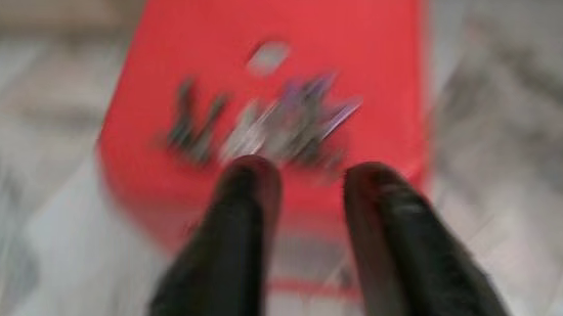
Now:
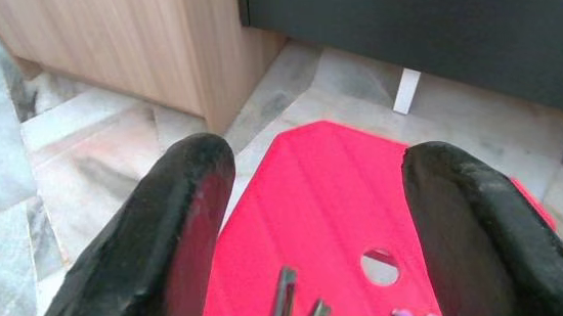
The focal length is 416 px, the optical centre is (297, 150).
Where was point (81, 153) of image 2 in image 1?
[22, 99]
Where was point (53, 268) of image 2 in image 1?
[33, 208]
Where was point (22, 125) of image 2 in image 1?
out of view
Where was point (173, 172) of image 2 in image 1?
on the gripper
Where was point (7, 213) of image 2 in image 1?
out of view
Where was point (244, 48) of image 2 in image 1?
out of view
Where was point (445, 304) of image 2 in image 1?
on the gripper
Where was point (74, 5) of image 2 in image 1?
out of view
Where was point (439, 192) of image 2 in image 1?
on the gripper
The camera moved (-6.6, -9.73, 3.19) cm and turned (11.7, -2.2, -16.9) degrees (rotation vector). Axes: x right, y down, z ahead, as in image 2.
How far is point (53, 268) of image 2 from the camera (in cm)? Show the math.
In image 1: (33, 208)
Lens distortion: small
Corrected for the turn = (33, 208) rotated by (-11.7, 2.2, 16.9) degrees = (29, 215)
Disparity in y = 215 - 268 = -53 px
Pixels from centre = 215 - 150 = 65 px
Depth = (focal length * move down - pixels from centre * move ahead) / disparity = (416 * (-9.73) - 65 * 3.19) / (-53) = (-4047.68 - 207.35) / (-53) = -4255.03 / (-53) = 80.3 cm
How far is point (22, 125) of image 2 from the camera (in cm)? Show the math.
In image 1: out of view, so can't triangulate
Depth ≈ 100.8 cm
